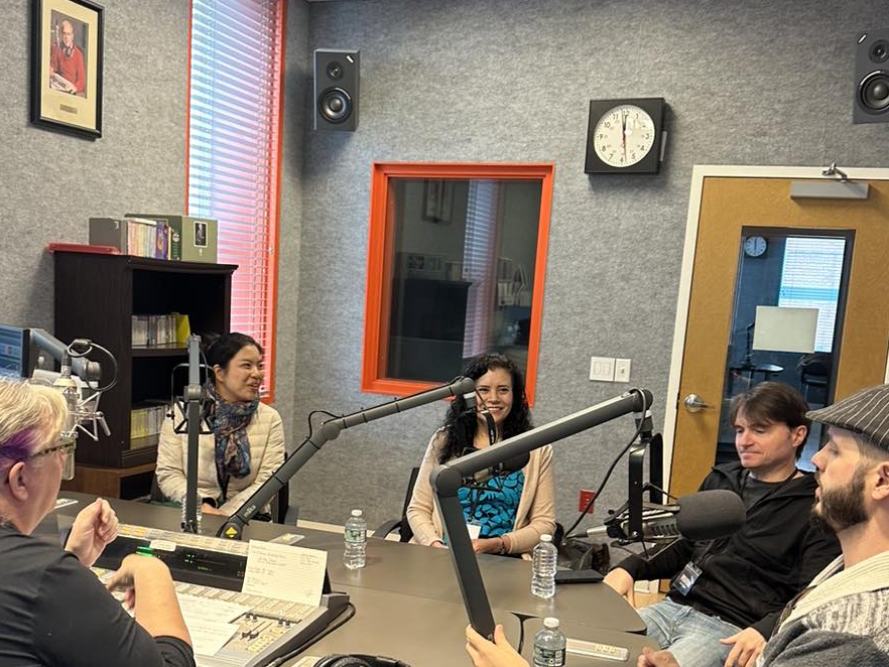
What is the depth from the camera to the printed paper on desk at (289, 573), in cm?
197.2
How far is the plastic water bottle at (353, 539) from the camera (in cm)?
243.2
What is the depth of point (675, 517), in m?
1.712
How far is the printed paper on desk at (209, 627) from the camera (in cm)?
185.8
